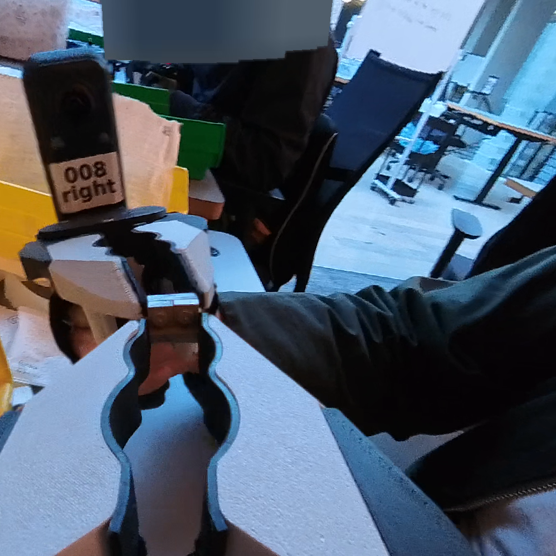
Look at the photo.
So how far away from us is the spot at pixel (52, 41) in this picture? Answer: approx. 133.9 cm
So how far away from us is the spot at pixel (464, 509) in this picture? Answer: approx. 38.7 cm
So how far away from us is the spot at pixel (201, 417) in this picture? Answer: approx. 37.3 cm
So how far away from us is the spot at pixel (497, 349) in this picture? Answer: approx. 39.9 cm
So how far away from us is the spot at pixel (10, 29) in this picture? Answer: approx. 126.6 cm
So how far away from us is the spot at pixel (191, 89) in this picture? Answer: approx. 112.7 cm
